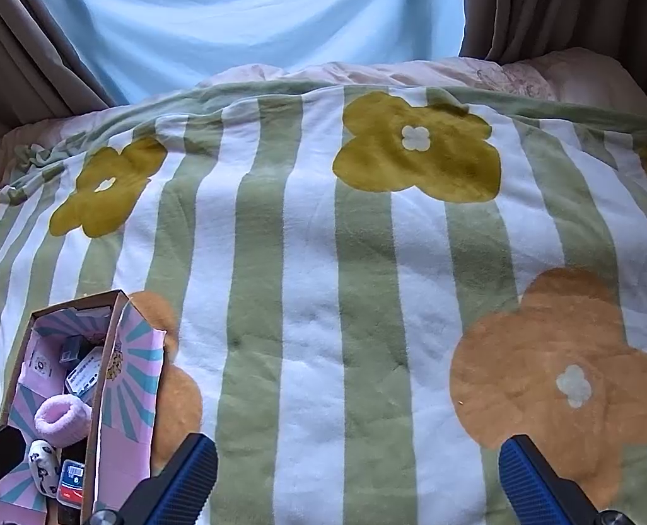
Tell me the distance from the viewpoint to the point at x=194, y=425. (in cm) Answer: 34.5 centimetres
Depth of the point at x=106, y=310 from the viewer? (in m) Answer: 0.364 metres
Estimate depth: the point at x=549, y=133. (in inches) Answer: 18.4 inches
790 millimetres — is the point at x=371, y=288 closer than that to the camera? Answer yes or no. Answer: yes
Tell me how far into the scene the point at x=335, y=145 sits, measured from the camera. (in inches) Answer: 20.6 inches
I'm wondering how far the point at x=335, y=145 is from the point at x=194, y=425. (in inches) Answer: 15.6 inches
